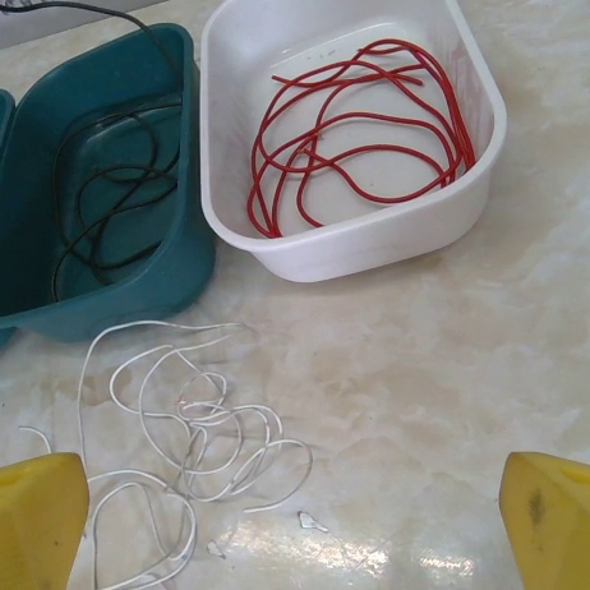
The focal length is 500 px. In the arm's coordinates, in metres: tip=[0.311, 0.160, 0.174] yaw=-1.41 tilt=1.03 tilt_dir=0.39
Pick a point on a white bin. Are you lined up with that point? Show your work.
White bin: at (286, 27)
Going straight down, the gripper lands at: (423, 541)
Offset right in the picture ≈ -0.051 m
Offset up in the picture ≈ 0.362 m
Picture right, in the arm's axes = (cos(yaw), sin(yaw)) = (cos(-1.41), sin(-1.41)) = (0.160, -0.987)
Picture up, in the arm's axes = (-sin(yaw), cos(yaw)) = (0.987, 0.160)
Move = offset right × picture right + offset up × picture up = -0.051 × (0.160, -0.987) + 0.362 × (0.987, 0.160) = (0.349, 0.108) m
Target = tip + move = (0.311, 0.160) + (0.349, 0.108) = (0.660, 0.268) m
Length of the move = √(0.349² + 0.108²) = 0.365 m
Lined up (within 0.02 m)? 0.365 ≥ 0.02, so no
